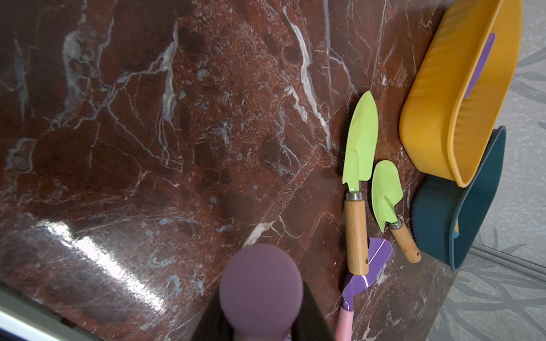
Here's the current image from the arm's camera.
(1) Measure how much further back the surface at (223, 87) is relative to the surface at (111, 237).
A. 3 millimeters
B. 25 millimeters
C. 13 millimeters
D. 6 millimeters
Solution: B. 25 millimeters
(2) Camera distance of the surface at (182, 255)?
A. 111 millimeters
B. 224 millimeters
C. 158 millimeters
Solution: C. 158 millimeters
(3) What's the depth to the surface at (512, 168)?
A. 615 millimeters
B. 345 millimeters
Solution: A. 615 millimeters
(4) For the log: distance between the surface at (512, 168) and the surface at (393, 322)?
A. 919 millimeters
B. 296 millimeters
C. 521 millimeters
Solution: C. 521 millimeters
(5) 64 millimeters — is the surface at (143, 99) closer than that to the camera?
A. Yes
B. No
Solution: B. No
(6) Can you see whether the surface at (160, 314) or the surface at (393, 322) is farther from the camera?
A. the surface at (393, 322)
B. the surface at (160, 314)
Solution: A. the surface at (393, 322)
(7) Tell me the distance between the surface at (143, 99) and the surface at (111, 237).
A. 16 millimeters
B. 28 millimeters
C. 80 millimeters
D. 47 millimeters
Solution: C. 80 millimeters
